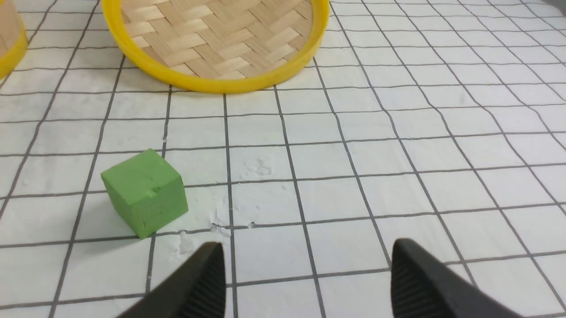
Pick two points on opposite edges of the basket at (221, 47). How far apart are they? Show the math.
True size ≈ 18.2 cm
Opposite edges: (119, 46), (319, 46)
Size in the image = 319 − 119 = 200 px
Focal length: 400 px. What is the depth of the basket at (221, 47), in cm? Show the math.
Depth = focal length × true size ÷ size in the image = 400 × 18.2 ÷ 200 = 36.4 cm
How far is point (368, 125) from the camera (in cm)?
34.6
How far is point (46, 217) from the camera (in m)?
0.255
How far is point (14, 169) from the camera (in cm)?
28.2
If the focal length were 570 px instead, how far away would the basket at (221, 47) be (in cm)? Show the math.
Depth = focal length × true size ÷ size in the image = 570 × 18.2 ÷ 200 = 51.9 cm
